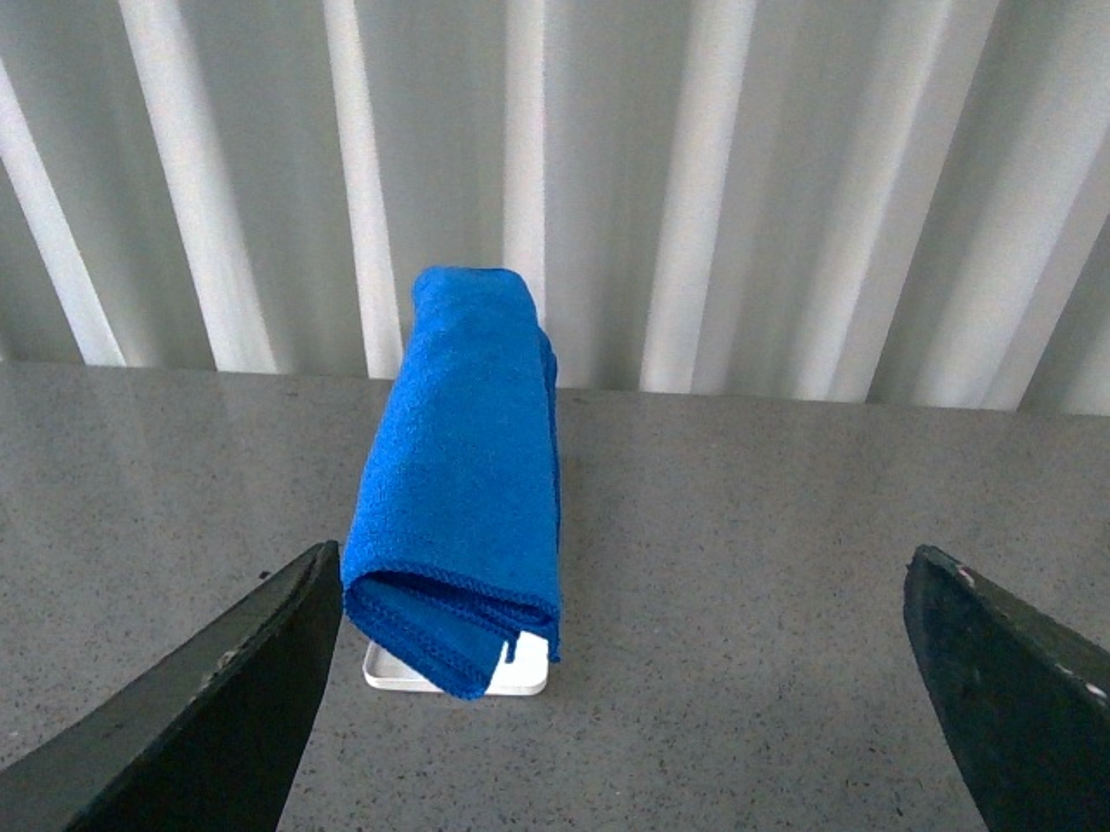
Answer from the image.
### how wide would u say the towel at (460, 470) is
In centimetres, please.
9.9 cm

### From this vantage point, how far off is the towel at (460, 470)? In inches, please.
12.8 in

